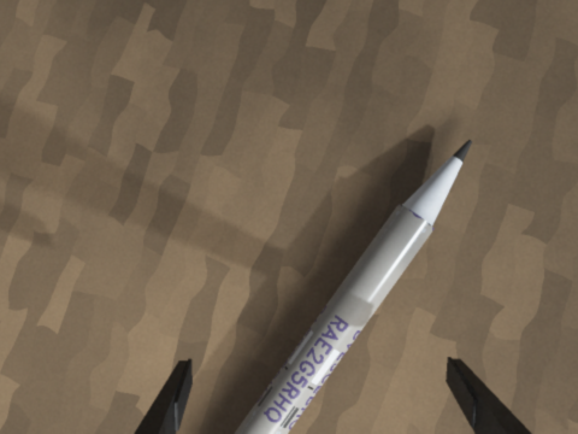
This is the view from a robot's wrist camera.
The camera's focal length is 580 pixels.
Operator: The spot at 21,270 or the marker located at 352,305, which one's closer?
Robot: marker located at 352,305
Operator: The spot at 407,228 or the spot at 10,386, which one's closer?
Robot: spot at 407,228
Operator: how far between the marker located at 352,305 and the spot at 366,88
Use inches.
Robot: 2.8
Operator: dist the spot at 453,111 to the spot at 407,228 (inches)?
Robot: 1.7
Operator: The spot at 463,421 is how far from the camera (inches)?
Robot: 6.4
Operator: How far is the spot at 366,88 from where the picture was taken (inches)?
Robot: 7.3
